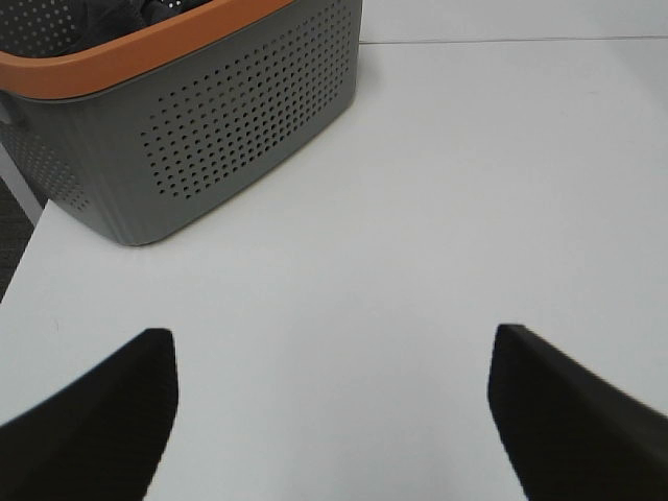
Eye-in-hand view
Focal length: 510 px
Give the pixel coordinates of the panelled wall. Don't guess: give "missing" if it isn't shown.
missing
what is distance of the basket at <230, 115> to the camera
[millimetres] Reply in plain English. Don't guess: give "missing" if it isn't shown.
Looks like 439 mm.
